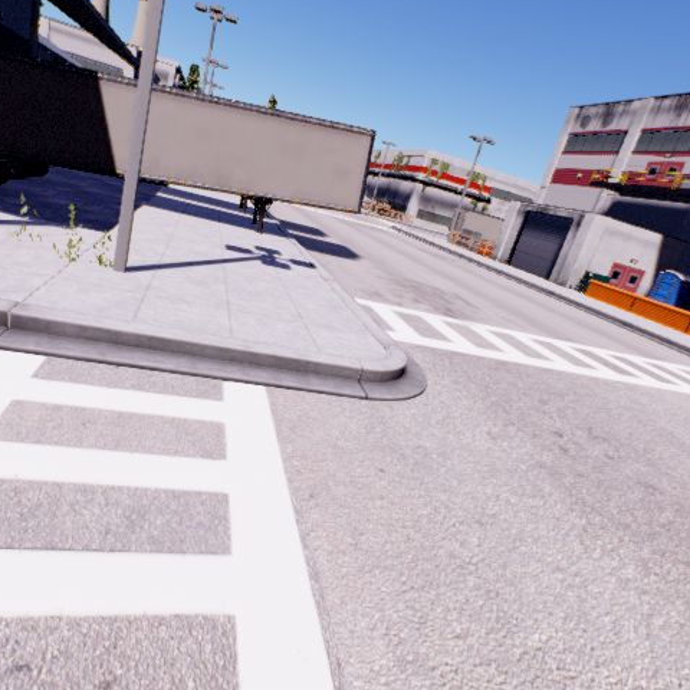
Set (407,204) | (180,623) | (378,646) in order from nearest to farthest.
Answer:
1. (180,623)
2. (378,646)
3. (407,204)

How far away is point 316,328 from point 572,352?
27.8ft

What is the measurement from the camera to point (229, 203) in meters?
23.2

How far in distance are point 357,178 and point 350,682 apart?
1549 cm

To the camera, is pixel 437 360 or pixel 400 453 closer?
pixel 400 453

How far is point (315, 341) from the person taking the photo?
6904mm

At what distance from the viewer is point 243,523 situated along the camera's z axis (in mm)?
3454

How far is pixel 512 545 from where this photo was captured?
418cm

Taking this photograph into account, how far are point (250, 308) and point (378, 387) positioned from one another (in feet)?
8.49

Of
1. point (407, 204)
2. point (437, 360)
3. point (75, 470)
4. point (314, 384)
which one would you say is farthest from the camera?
point (407, 204)

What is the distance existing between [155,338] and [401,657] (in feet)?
13.7

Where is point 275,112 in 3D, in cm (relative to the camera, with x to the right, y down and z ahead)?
(-230, -758, 1448)

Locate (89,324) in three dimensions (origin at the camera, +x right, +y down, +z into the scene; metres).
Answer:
(-2.97, -0.26, 5.19)

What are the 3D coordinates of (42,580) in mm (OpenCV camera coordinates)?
(-1724, 1325, 2596)

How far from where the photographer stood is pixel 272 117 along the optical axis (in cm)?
1452

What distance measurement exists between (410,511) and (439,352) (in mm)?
5293

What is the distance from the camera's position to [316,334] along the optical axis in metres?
7.24

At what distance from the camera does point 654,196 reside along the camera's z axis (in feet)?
113

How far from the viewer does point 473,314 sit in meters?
14.2

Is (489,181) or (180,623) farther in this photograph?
(489,181)

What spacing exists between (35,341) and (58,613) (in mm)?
3395

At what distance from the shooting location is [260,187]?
50.1 ft
